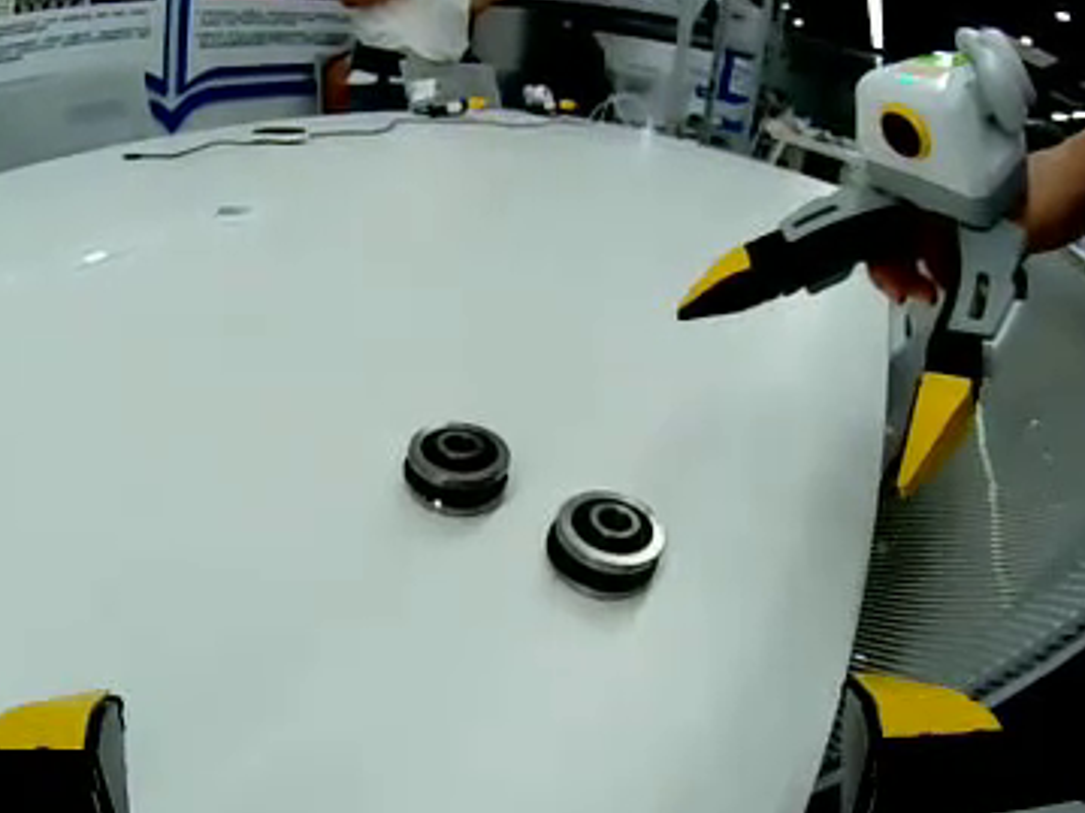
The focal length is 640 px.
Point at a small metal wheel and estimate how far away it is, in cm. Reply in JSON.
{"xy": [463, 460], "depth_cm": 25.5}
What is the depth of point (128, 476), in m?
0.25
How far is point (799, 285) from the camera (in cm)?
29.3
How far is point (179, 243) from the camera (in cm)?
51.2
